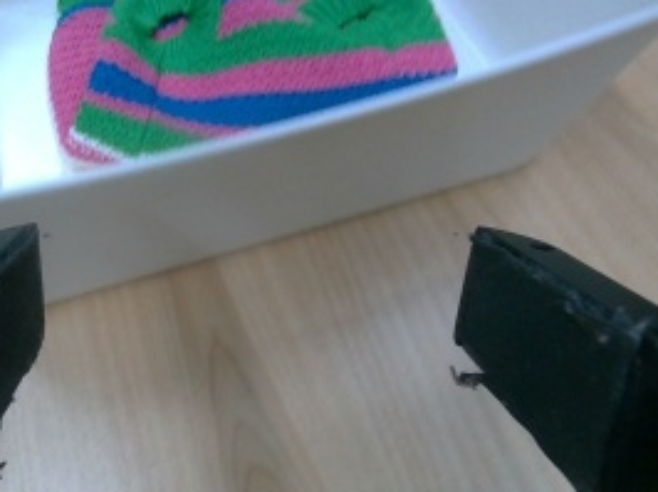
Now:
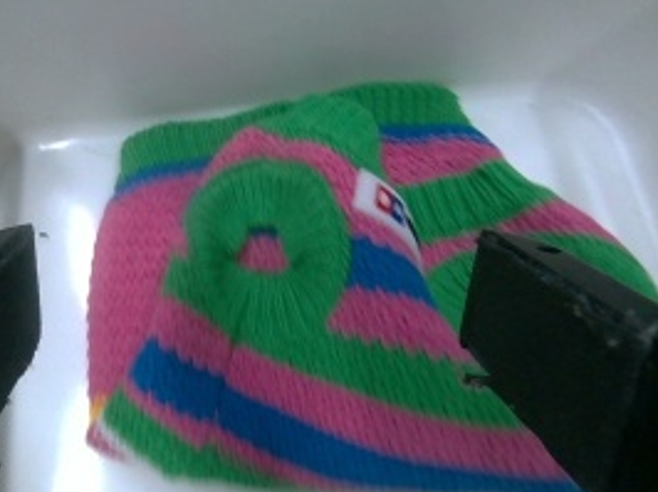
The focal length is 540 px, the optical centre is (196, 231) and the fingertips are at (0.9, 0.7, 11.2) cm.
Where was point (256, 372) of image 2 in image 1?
[177, 84]
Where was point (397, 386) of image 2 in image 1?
[270, 49]
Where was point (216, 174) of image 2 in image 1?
out of view
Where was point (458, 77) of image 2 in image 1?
out of view
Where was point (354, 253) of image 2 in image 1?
out of view
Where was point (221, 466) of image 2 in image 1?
[163, 135]
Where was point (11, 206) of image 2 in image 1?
out of view
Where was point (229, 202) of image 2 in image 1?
[140, 6]
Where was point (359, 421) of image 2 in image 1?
[251, 81]
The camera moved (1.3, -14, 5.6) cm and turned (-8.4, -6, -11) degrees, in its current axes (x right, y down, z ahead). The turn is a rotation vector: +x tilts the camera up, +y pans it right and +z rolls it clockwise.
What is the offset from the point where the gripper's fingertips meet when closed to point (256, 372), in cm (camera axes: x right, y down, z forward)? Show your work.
Match in image 1: (177, 84)
Lens distortion: small
Without the rotation = (177, 84) rotated by (8.4, 6, 11) degrees = (272, -1)
Shift in y = -1 − 372 = -373 px
Pixels from centre = -1 − 231 = -232 px
Depth = (focal length × move down − pixels from centre × move ahead) ÷ shift = (540 × (-14) − (-232) × 5.6) ÷ (-373) = (-7560 − (-1299.2)) ÷ (-373) = -6260.8 ÷ (-373) = 16.8 cm
Right of the camera = (x − centre x) × depth ÷ focal length = (256 − 196) × 16.8 ÷ 540 = 1.9 cm
Down from the camera = (y − centre y) × depth ÷ focal length = (372 − 231) × 16.8 ÷ 540 = 4.4 cm
From the fingertips = (right, down, depth) − fingertips = (1.9, 4.4, 16.8) − (0.9, 0.7, 11.2) = (1.0, 3.7, 5.6) cm
Between the fingers? no
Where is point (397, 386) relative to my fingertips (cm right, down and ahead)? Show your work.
Match in image 1: (270, 49)
Lens distortion: small
Without the rotation = (270, 49) rotated by (8.4, 6, 11) degrees = (380, -25)
Shift in y = -25 − 386 = -411 px
Pixels from centre = -25 − 231 = -256 px
Depth = (focal length × move down − pixels from centre × move ahead) ÷ shift = (540 × (-14) − (-256) × 5.6) ÷ (-411) = (-7560 − (-1433.6)) ÷ (-411) = -6126.4 ÷ (-411) = 14.9 cm
Right of the camera = (x − centre x) × depth ÷ focal length = (397 − 196) × 14.9 ÷ 540 = 5.5 cm
Down from the camera = (y − centre y) × depth ÷ focal length = (386 − 231) × 14.9 ÷ 540 = 4.3 cm
From the fingertips = (right, down, depth) − fingertips = (5.5, 4.3, 14.9) − (0.9, 0.7, 11.2) = (4.6, 3.6, 3.7) cm
Between the fingers? no
